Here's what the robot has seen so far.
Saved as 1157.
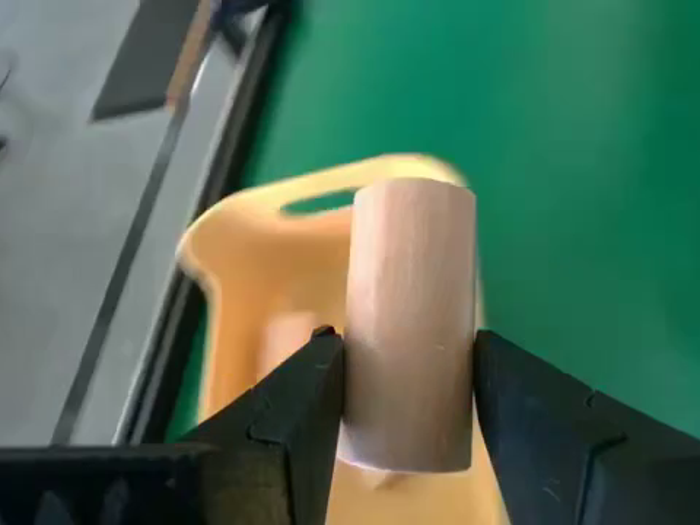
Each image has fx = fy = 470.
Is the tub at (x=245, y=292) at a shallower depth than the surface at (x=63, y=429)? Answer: Yes
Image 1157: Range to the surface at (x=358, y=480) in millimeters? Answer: In camera coordinates, the surface at (x=358, y=480) has a depth of 262mm.
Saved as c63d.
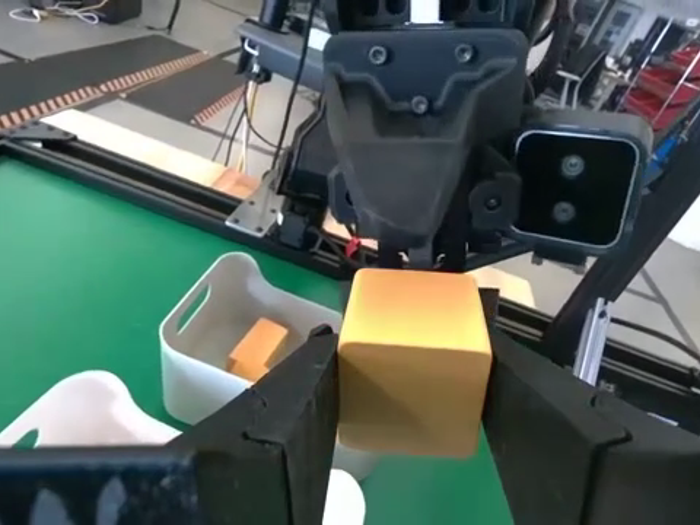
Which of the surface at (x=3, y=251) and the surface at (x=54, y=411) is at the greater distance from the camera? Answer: As for the surface at (x=3, y=251) and the surface at (x=54, y=411), the farther away is the surface at (x=3, y=251).
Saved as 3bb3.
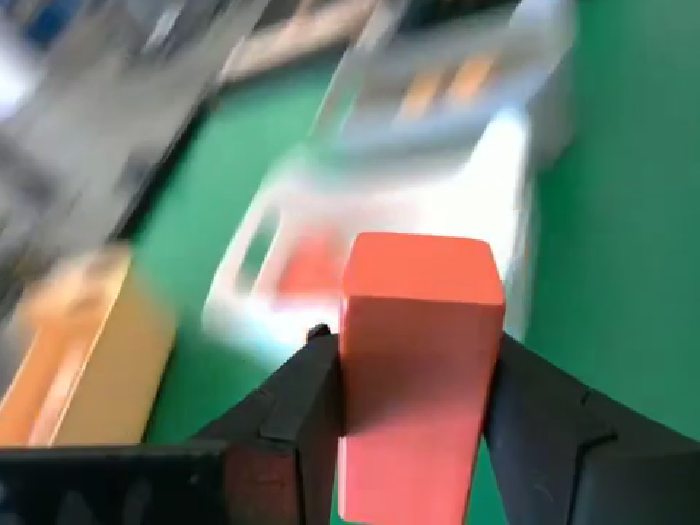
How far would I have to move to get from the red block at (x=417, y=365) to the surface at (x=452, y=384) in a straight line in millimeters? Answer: The actual distance between the red block at (x=417, y=365) and the surface at (x=452, y=384) is close to 8mm.
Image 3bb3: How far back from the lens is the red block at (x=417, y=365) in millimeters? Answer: The estimated depth of the red block at (x=417, y=365) from the camera is 88mm.
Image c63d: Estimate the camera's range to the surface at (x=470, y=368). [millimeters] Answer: The camera is separated from the surface at (x=470, y=368) by 92mm.
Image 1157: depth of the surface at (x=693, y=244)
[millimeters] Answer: Measured from the camera, the surface at (x=693, y=244) is 250mm away.
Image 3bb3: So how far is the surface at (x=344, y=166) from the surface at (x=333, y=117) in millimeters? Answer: Straight-line distance, the surface at (x=344, y=166) to the surface at (x=333, y=117): 59mm.
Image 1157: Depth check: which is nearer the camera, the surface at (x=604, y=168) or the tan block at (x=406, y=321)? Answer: Looking at the surface at (x=604, y=168) and the tan block at (x=406, y=321), the camera sits closer to the tan block at (x=406, y=321).
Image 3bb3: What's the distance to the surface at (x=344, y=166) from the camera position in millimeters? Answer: The range from the camera to the surface at (x=344, y=166) is 419mm.
